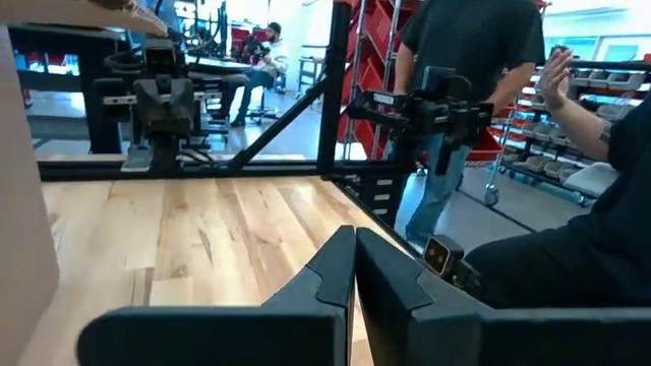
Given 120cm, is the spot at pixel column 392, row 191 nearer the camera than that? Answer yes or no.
yes
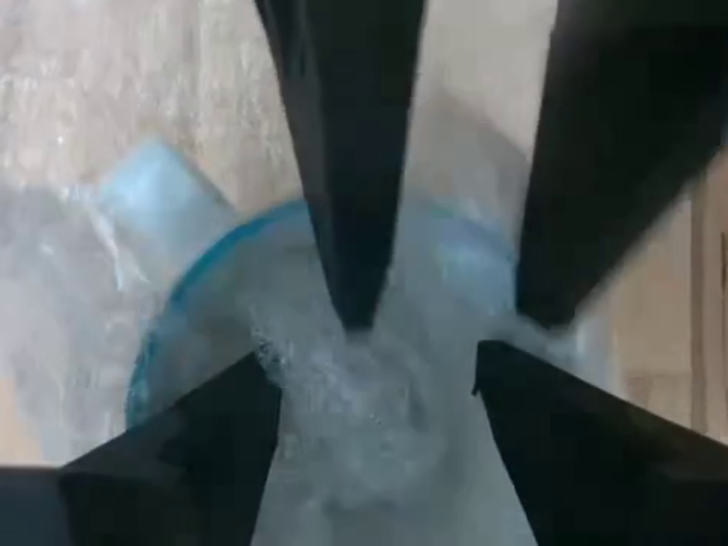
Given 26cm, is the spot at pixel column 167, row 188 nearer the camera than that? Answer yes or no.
yes
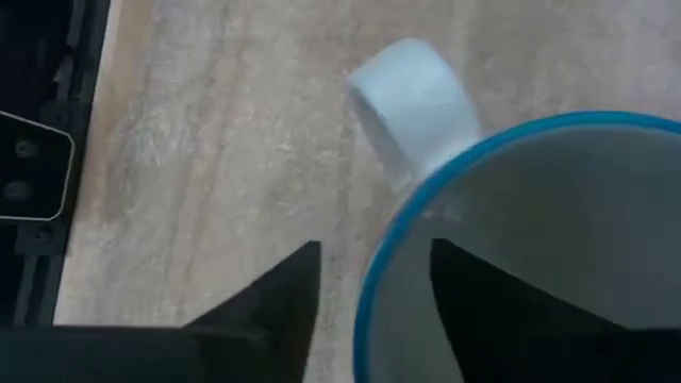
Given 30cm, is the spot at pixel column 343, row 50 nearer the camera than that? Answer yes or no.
yes
